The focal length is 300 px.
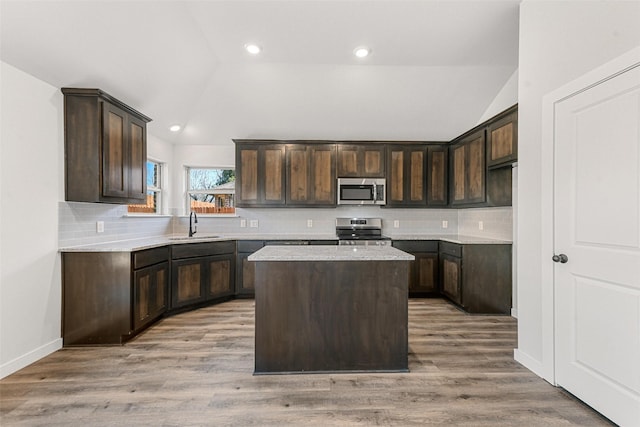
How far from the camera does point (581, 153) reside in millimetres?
2012

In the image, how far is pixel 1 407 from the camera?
6.41ft

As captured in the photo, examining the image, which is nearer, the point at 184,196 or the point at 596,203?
the point at 596,203

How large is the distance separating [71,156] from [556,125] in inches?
163

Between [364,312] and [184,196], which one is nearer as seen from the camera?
[364,312]

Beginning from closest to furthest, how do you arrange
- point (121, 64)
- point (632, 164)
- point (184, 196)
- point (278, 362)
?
1. point (632, 164)
2. point (278, 362)
3. point (121, 64)
4. point (184, 196)

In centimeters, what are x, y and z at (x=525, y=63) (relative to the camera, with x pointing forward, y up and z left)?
(252, 126, -172)

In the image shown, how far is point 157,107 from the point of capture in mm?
3738

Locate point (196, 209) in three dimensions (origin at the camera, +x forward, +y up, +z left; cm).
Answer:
(496, 7, 204)

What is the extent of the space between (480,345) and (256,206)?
3404 millimetres

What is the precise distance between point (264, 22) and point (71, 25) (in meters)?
1.54

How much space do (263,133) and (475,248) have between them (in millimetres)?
3382

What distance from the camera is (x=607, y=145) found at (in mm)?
1848

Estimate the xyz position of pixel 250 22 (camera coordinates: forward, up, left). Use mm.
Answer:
(2846, 1810, 659)

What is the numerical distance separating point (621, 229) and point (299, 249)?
7.09 ft

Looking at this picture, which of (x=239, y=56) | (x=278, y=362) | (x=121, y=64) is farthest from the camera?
(x=239, y=56)

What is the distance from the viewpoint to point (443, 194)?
4715 millimetres

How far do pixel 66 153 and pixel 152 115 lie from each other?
126cm

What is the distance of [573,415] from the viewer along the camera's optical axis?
1.87 metres

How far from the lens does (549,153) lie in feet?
7.34

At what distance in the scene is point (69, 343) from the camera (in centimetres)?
282

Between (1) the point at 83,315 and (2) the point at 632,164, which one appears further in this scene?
(1) the point at 83,315

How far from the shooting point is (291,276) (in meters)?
2.36
